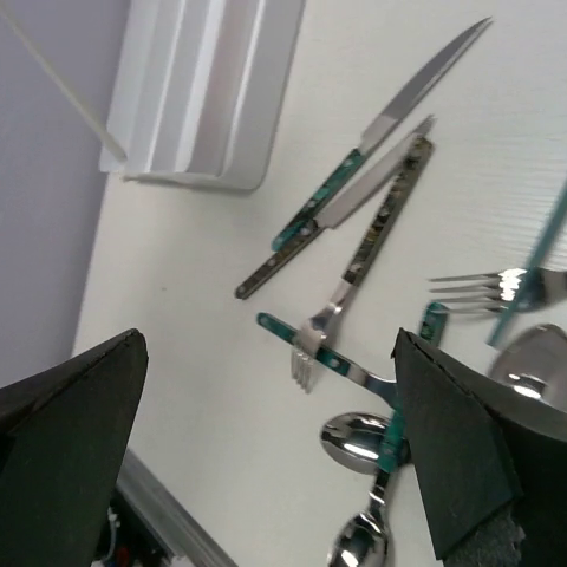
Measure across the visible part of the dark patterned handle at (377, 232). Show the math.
True span: about 11.4 cm
Endpoints: (350, 284), (426, 140)
Span in pixels = sqrt((426 - 350)^2 + (284 - 140)^2) = 163 px
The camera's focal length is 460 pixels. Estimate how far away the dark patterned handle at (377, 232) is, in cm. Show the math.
Distance from the camera = focal length * true span / span in pixels = 460 * 11.4 / 163 = 32.2 cm
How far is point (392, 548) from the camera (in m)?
0.305
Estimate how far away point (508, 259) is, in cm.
27.6
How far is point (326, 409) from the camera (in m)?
0.362
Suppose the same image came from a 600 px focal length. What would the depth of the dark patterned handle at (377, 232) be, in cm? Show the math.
Distance from the camera = focal length * true span / span in pixels = 600 * 11.4 / 163 = 42.0 cm
